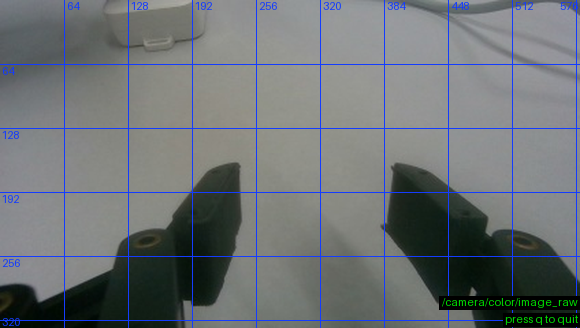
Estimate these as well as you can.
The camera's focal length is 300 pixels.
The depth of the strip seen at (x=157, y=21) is 224 millimetres.
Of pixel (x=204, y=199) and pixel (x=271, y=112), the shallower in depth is pixel (x=204, y=199).
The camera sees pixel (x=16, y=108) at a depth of 199 millimetres.
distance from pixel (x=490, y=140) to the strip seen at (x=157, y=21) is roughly 242 millimetres
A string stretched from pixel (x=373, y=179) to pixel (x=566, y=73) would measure 167 millimetres.
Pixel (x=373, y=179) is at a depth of 156 millimetres.
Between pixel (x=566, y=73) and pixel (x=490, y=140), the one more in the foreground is pixel (x=490, y=140).
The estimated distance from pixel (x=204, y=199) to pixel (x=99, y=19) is 279 millimetres.
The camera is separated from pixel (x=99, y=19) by 264 millimetres.
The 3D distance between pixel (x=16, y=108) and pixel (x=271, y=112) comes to 173 millimetres.
